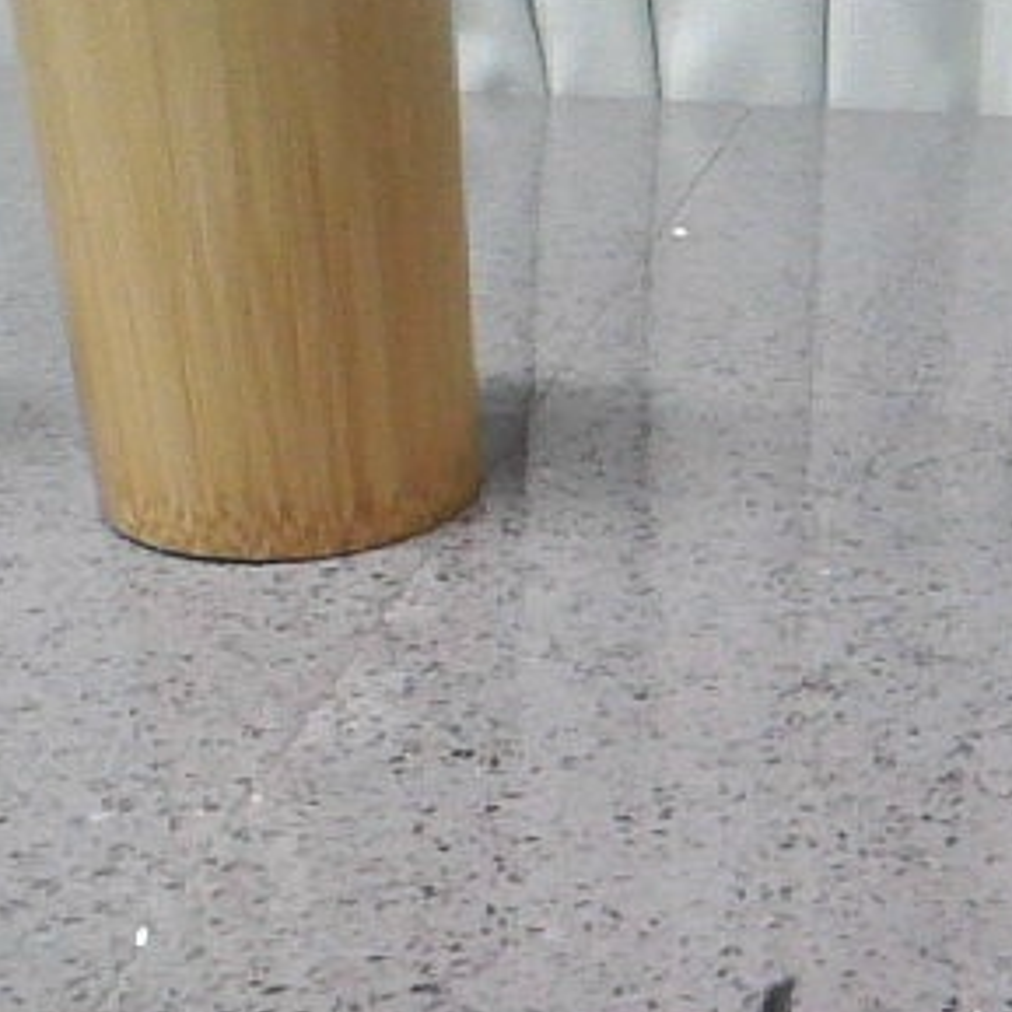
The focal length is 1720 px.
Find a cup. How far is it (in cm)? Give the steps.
Location: (239, 82)
Edges: (56, 248), (465, 221)
Size in the image = √((465 - 56)² + (248 - 221)²) = 410 px
True size ≈ 7.7 cm
Distance = focal length · true size / size in the image = 1720 · 7.7 / 410 = 32.3 cm
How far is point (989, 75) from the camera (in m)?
0.72
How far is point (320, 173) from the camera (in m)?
0.31
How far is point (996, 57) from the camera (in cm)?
71.7
